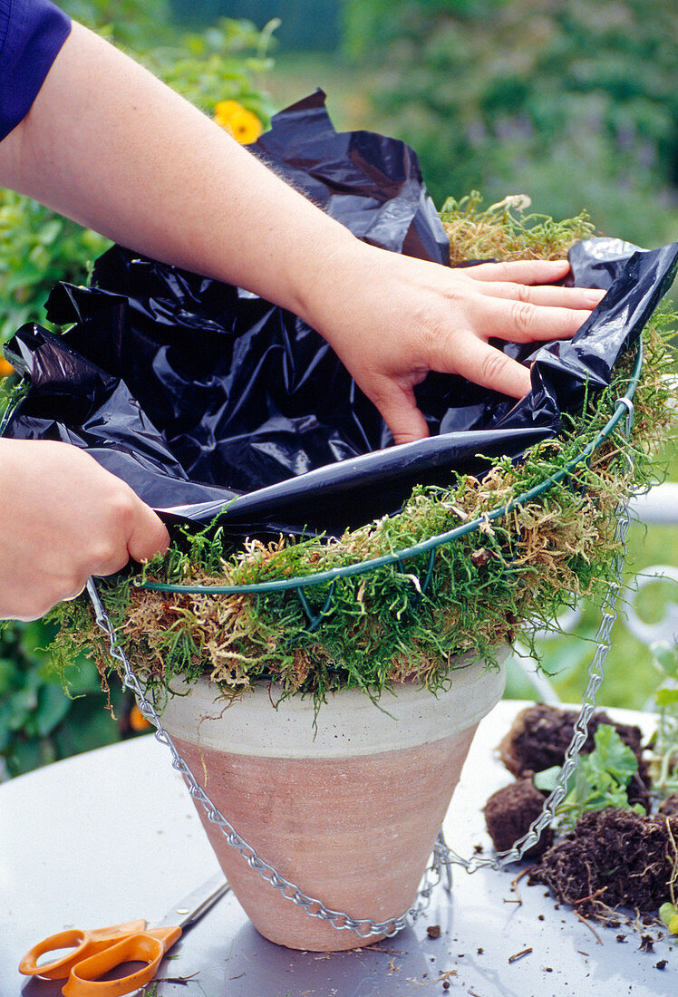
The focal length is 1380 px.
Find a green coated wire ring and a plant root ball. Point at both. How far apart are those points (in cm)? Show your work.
Green coated wire ring: pixel (429, 544), depth ≈ 67.9 cm
Plant root ball: pixel (554, 740), depth ≈ 97.7 cm
Offset across the image ≈ 18.4 cm
Depth offset = 97.7 − 67.9 = 29.8 cm
Straight-line distance = √(offset across the image² + depth offset²) = √(18.4² + 29.8²) = 35.0 cm
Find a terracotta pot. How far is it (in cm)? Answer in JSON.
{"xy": [330, 793], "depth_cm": 76.0}
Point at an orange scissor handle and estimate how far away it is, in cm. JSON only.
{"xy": [77, 948], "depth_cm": 82.5}
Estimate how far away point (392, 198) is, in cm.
94.5
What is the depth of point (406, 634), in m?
0.701
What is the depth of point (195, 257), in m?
0.872
